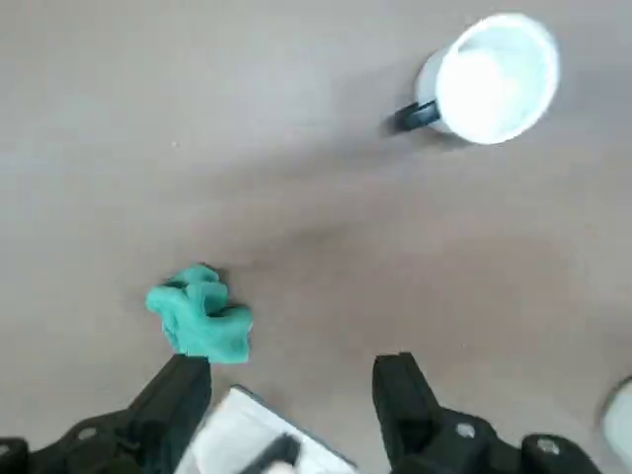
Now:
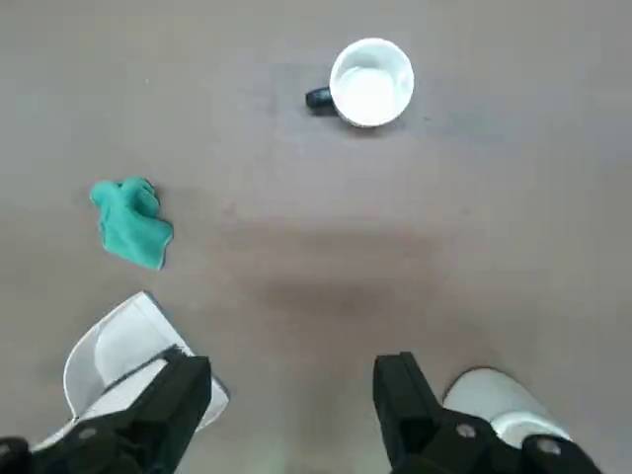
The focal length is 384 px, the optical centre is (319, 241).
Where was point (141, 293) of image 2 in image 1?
[234, 391]
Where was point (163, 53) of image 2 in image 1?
[185, 103]
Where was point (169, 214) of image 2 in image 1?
[240, 293]
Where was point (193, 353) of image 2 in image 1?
[307, 436]
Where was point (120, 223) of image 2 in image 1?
[196, 332]
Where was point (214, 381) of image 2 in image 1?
[335, 455]
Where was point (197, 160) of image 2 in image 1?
[261, 224]
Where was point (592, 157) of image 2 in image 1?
out of view
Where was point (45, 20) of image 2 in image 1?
[24, 100]
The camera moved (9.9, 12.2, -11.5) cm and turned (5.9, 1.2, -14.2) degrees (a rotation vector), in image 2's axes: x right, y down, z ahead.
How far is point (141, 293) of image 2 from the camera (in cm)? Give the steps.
Match in image 1: (234, 391)
Lens distortion: small
With the camera's turn undone = (234, 391) rotated by (-5.9, -1.2, 14.2) degrees = (181, 411)
Disparity in y = 411 − 293 = 118 px
Pixels from centre = 411 − 241 = 170 px
Depth = (focal length × move down − pixels from centre × move ahead) ÷ disparity = (384 × 12.2 − 170 × (-11.5)) ÷ 118 = (4684.8 − (-1955)) ÷ 118 = 6639.8 ÷ 118 = 56.3 cm
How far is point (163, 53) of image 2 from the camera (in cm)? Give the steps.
Match in image 1: (185, 103)
Lens distortion: small
With the camera's turn undone = (185, 103) rotated by (-5.9, -1.2, 14.2) degrees = (213, 117)
Disparity in y = 117 − 53 = 64 px
Pixels from centre = 117 − 241 = -124 px
Depth = (focal length × move down − pixels from centre × move ahead) ÷ disparity = (384 × 12.2 − (-124) × (-11.5)) ÷ 64 = (4684.8 − 1426) ÷ 64 = 3258.8 ÷ 64 = 50.9 cm
